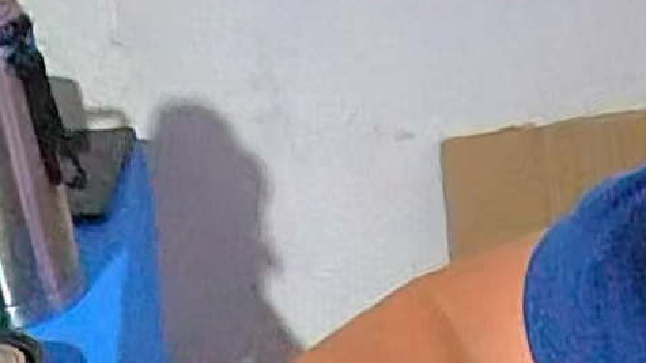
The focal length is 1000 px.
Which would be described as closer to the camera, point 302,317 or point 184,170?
point 184,170

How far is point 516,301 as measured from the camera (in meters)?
0.337

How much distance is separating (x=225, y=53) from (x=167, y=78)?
0.087 meters

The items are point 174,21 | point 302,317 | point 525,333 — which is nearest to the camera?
point 525,333

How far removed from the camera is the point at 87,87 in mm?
997

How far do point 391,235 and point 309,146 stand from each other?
207 millimetres

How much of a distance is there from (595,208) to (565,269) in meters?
0.022

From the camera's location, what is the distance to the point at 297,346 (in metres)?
1.225

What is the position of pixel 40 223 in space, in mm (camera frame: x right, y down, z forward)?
(-178, 26, 618)

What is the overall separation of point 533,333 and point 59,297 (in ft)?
1.252

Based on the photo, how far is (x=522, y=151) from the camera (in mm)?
981

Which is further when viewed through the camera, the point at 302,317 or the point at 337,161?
the point at 302,317

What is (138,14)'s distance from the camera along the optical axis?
0.837 meters

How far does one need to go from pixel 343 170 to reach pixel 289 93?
163 millimetres

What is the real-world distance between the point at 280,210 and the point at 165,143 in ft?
0.571

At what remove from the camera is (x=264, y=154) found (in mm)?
1036

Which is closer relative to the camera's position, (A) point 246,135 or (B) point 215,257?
(A) point 246,135

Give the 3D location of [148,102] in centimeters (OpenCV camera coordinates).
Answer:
(-17.8, -8.1, 101.1)

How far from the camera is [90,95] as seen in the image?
3.330 ft

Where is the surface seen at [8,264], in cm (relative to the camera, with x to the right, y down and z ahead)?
(-19.6, 5.2, 61.2)

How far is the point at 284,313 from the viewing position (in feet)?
3.900

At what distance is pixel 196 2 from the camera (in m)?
0.786

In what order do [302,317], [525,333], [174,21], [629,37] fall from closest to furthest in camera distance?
[525,333]
[174,21]
[629,37]
[302,317]
